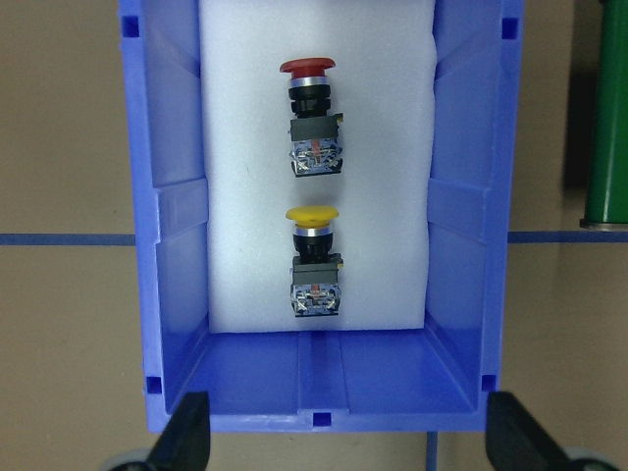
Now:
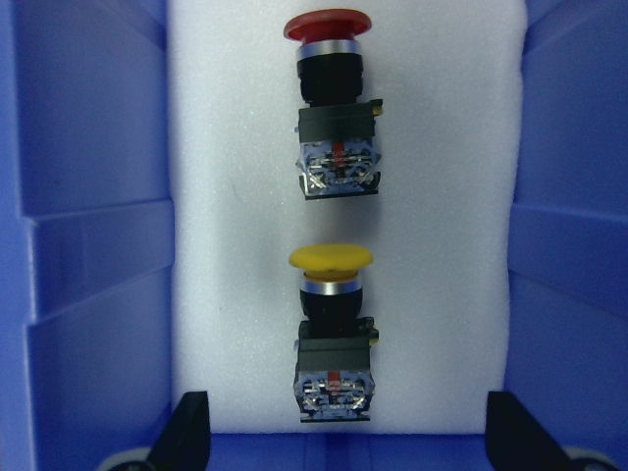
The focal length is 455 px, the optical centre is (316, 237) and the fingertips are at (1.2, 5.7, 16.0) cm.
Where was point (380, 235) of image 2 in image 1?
[344, 199]
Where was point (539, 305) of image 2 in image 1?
[447, 244]
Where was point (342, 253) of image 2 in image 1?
[319, 210]
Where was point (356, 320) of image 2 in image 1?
[329, 254]
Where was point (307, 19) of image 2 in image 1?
[295, 64]
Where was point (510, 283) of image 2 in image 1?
[429, 230]
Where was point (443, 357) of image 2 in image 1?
[386, 279]
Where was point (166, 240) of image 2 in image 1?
[204, 205]
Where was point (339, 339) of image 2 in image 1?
[318, 264]
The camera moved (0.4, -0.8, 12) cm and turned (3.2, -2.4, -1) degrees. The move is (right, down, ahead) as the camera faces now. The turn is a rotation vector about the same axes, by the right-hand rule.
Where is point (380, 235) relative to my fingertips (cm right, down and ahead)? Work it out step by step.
Same point in image 1: (344, 199)
Lens distortion: small, but the shift is too small to rely on once the turn is undone
Estimated depth ~ 22.8 cm
Right of the camera = (x - centre x) * depth / focal length = (380 - 316) * 22.8 / 455 = 3.2 cm
Down from the camera = (y - centre y) * depth / focal length = (235 - 237) * 22.8 / 455 = -0.1 cm
From the fingertips = (right, down, depth) - fingertips = (3.2, -0.1, 22.8) - (1.2, 5.7, 16.0) = (2.0, -5.8, 6.8) cm
Between the fingers? no
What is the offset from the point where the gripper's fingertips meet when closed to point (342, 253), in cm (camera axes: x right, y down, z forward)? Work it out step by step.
Same point in image 1: (319, 210)
Lens distortion: small, but the shift is too small to rely on once the turn is undone
Estimated depth ~ 21.0 cm
Right of the camera = (x - centre x) * depth / focal length = (342 - 316) * 21.0 / 455 = 1.2 cm
Down from the camera = (y - centre y) * depth / focal length = (253 - 237) * 21.0 / 455 = 0.7 cm
From the fingertips = (right, down, depth) - fingertips = (1.2, 0.7, 21.0) - (1.2, 5.7, 16.0) = (0.0, -5.0, 5.0) cm
Between the fingers? no
